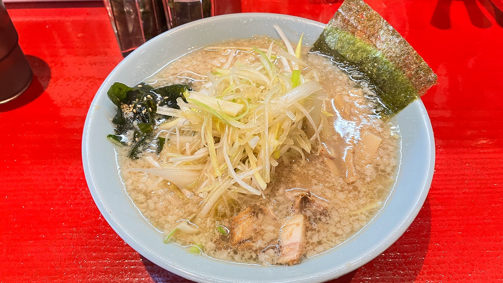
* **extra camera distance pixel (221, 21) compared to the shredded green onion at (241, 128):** 0.080 meters
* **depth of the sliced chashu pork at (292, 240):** 0.183 meters
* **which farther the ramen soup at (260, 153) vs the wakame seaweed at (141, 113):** the wakame seaweed
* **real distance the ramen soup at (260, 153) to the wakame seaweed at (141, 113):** 0.089 meters
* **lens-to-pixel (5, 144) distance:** 0.252 meters
